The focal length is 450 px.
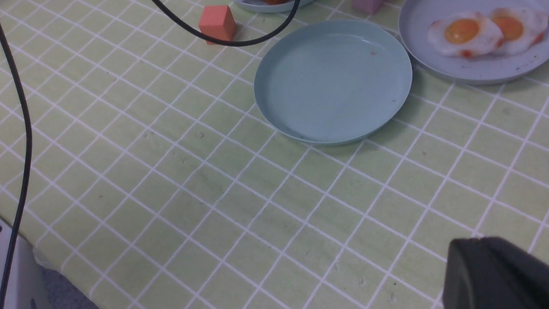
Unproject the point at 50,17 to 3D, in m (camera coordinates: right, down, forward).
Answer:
(-0.347, -0.213, 0.735)

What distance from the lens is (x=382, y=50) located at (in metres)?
0.558

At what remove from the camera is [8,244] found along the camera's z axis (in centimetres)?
52.1

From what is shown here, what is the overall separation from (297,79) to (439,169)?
0.668 ft

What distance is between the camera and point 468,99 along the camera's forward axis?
0.503 m

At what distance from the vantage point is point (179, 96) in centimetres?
59.2

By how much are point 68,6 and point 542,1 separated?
67.9 cm

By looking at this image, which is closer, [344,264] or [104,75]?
[344,264]

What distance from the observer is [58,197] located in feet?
1.787

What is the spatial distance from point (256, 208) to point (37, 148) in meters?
0.306

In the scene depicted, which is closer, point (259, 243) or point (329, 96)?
point (259, 243)

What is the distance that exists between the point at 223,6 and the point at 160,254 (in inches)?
13.04

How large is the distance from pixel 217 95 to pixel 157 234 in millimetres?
189

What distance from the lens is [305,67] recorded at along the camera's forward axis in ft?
1.872

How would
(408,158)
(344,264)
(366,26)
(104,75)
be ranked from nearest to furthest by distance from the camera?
(344,264) → (408,158) → (366,26) → (104,75)

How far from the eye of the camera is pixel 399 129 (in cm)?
50.0

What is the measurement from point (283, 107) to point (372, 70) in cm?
11.7

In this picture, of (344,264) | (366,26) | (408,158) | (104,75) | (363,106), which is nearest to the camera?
(344,264)

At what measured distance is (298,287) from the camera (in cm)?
43.1

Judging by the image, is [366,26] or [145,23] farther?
[145,23]

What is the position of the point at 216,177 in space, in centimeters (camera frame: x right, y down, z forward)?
(-6.5, 2.6, 51.5)

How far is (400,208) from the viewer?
0.451m

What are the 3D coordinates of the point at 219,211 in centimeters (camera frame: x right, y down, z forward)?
(-5.9, 6.2, 49.1)
